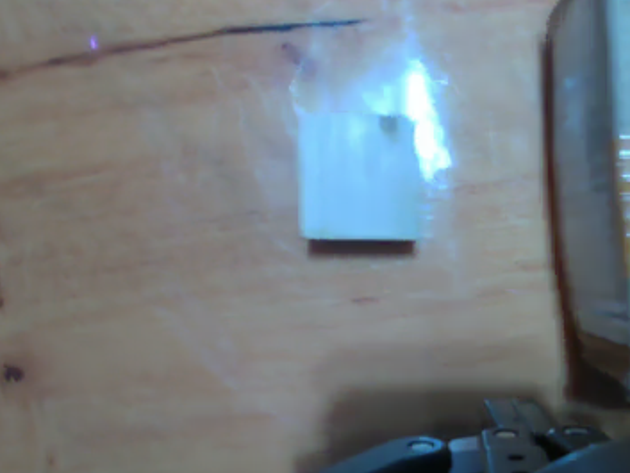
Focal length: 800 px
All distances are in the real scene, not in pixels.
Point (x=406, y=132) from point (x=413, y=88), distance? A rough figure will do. Approximately 56 mm.
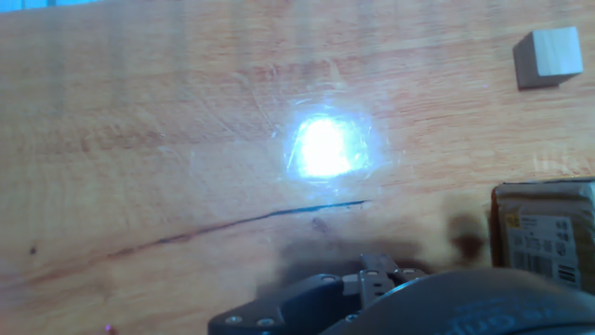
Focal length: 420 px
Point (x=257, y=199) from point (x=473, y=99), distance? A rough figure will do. Approximately 167 mm.
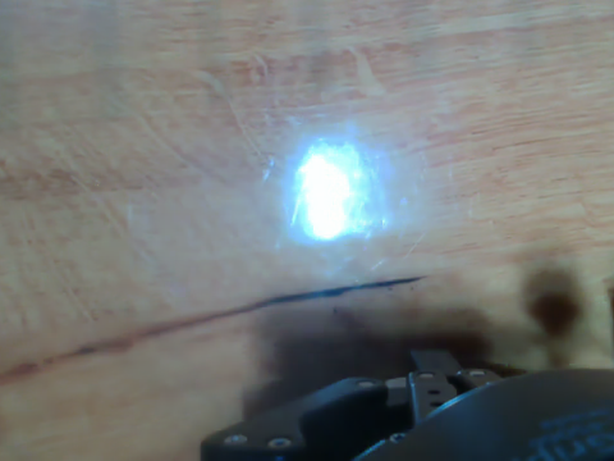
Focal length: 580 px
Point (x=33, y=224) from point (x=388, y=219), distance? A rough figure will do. Approximately 150 mm.
